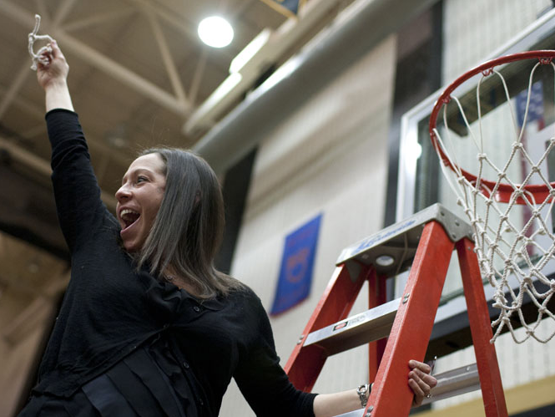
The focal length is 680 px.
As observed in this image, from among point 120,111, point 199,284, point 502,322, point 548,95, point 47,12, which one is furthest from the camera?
point 120,111

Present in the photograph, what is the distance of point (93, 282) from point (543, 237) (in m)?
2.15

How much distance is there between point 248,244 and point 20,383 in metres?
7.29

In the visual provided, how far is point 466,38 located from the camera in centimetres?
484

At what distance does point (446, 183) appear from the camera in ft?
10.8

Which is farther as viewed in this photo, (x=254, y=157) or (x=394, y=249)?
(x=254, y=157)

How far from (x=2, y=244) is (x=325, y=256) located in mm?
9696

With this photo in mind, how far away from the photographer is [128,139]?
933 centimetres

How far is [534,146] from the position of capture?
2927 millimetres

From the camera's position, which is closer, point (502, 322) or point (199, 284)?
point (199, 284)

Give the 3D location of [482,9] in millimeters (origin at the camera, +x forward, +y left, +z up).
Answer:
(4848, -1426, 1384)

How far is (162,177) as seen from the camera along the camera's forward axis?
166 centimetres

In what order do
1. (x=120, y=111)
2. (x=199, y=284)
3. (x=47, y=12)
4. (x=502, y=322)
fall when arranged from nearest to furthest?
(x=199, y=284) → (x=502, y=322) → (x=47, y=12) → (x=120, y=111)

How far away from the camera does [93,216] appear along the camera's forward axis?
1479 millimetres

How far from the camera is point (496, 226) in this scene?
305cm

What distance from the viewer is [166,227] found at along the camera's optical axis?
1.53 m

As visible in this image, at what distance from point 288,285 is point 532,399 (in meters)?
2.65

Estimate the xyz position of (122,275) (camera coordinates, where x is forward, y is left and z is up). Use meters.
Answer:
(1.40, 0.32, -0.14)

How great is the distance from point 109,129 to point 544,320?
7412 mm

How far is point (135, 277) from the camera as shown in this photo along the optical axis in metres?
1.40

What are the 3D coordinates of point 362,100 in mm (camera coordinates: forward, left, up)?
(5888, -724, 919)

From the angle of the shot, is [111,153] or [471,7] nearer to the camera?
[471,7]

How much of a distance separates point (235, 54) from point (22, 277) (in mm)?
7970
